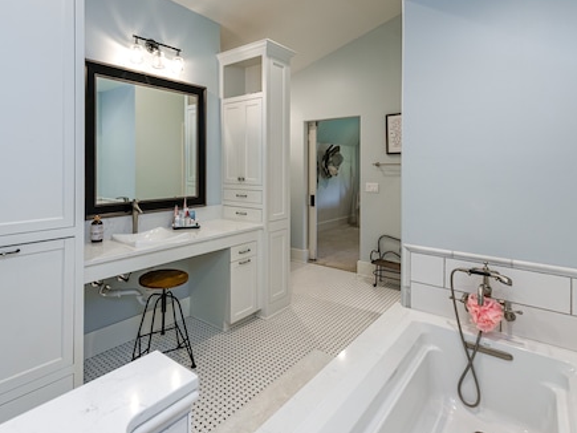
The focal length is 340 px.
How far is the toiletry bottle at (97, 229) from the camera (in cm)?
227.1
